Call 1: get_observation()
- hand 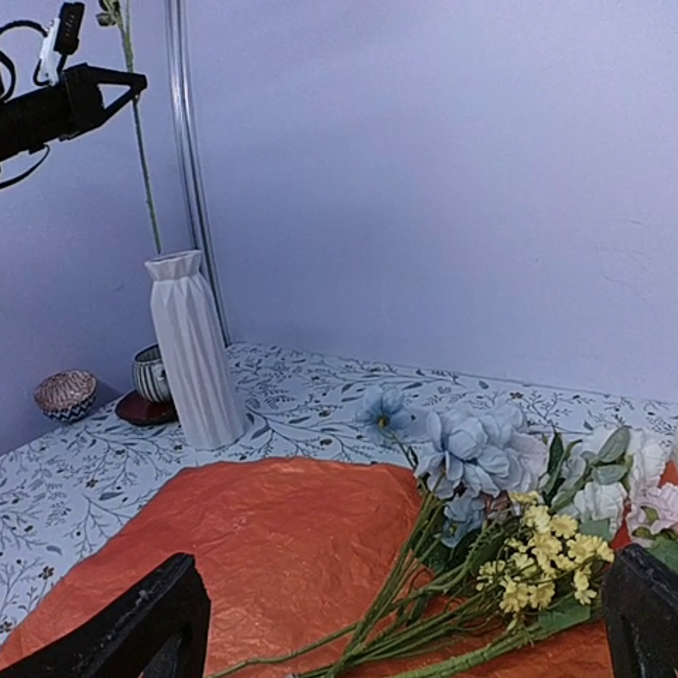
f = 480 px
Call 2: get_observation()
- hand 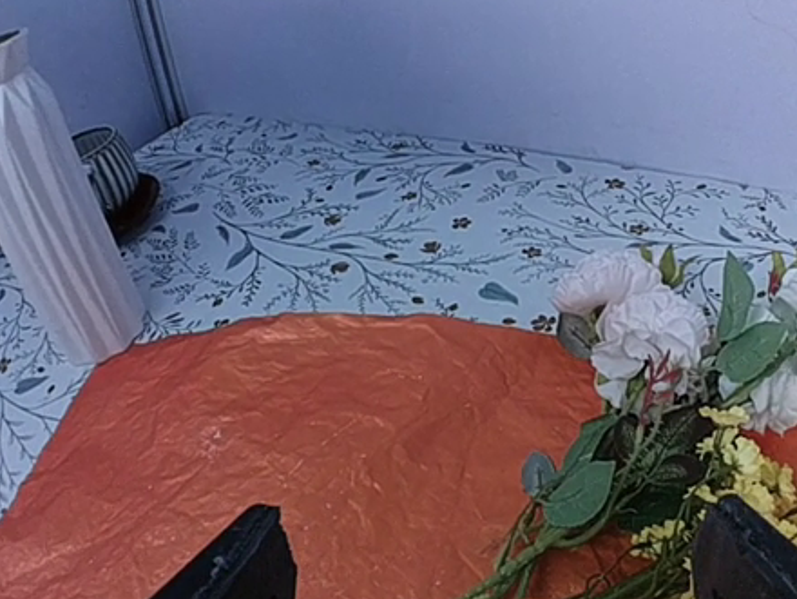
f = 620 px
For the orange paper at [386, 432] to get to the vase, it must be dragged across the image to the left.
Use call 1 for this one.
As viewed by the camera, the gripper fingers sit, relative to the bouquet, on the left.
